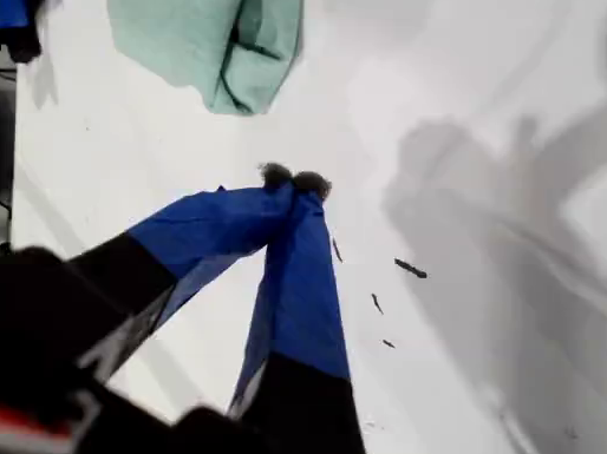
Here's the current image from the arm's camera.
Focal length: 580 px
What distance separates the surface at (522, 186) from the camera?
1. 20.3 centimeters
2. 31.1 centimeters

1. 20.3 centimeters

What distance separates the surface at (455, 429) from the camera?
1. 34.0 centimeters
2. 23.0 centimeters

2. 23.0 centimeters

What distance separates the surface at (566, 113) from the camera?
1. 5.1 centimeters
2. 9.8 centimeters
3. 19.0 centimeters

3. 19.0 centimeters

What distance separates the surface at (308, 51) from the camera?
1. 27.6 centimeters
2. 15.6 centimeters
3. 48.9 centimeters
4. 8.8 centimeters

1. 27.6 centimeters

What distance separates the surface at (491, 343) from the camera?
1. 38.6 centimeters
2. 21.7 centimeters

2. 21.7 centimeters

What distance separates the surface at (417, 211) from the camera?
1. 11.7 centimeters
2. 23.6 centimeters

2. 23.6 centimeters

